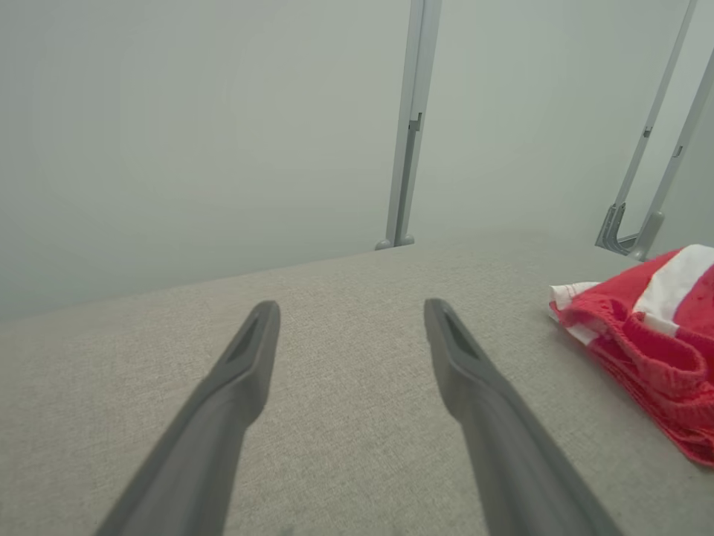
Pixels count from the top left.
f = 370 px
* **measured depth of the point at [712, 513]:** 7 inches.
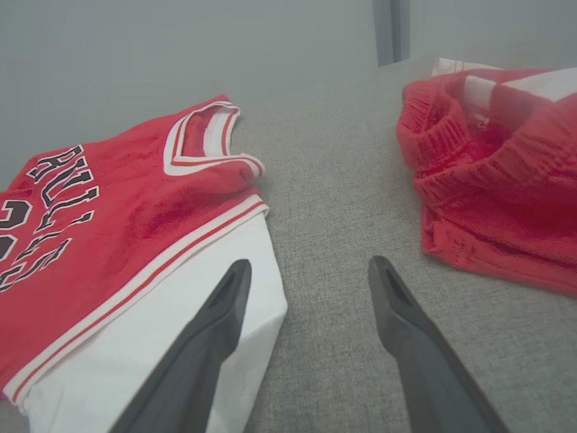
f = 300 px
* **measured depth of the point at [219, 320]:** 3 inches.
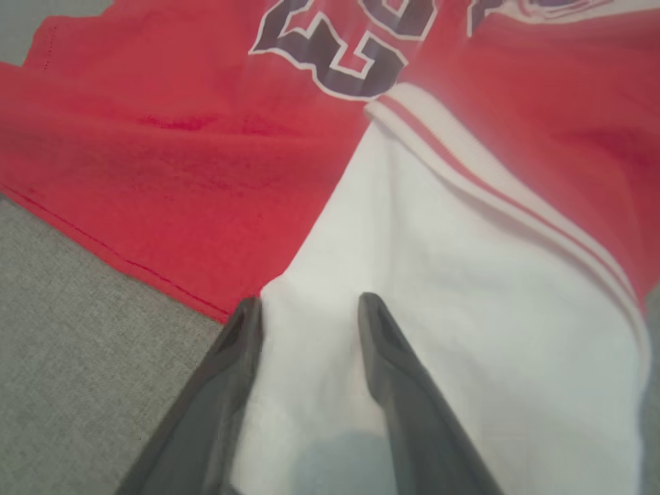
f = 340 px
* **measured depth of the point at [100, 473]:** 4 inches.
